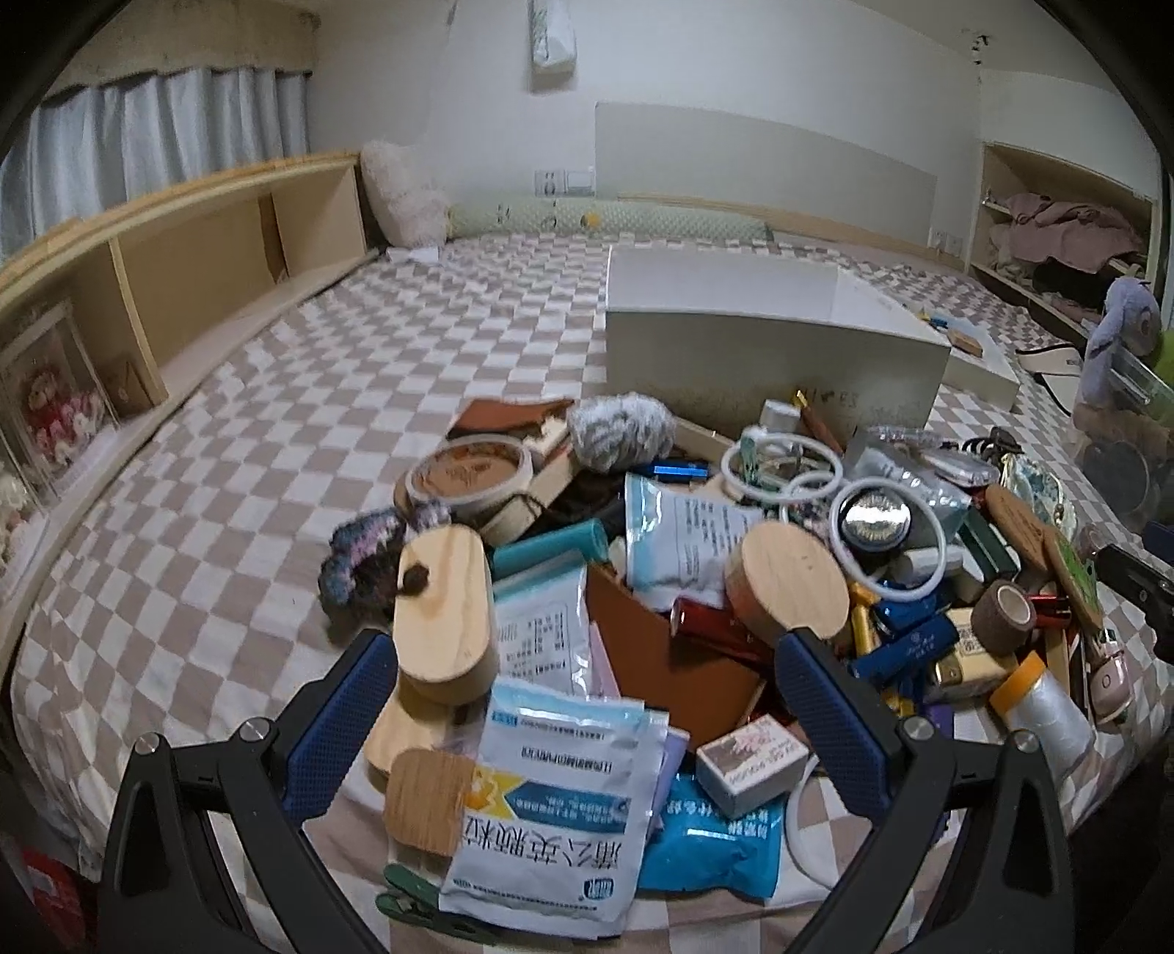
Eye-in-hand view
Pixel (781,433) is 5.0 centimeters above the bed.
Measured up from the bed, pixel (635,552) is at 5.3 centimeters.
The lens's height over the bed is 20.2 centimeters.
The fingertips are 9.1 centimeters off the bed.
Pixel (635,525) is 5.8 centimeters above the bed.
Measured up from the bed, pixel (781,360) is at 9.3 centimeters.
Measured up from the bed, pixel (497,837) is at 3.5 centimeters.
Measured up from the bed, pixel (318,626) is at 0.0 centimeters.
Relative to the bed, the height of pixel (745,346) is 9.9 centimeters.
